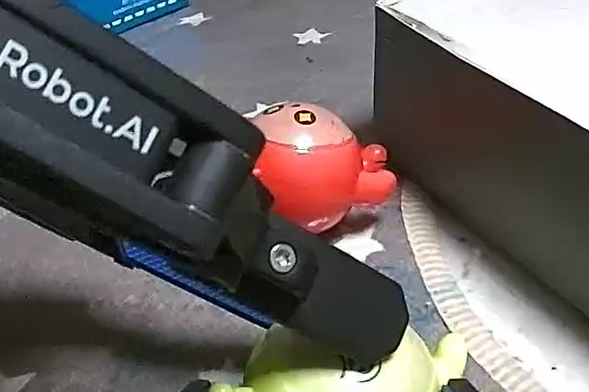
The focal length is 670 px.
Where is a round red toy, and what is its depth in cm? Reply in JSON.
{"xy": [315, 169], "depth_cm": 22.8}
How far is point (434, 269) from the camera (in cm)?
24.2
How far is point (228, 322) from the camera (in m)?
0.224
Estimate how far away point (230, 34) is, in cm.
41.3
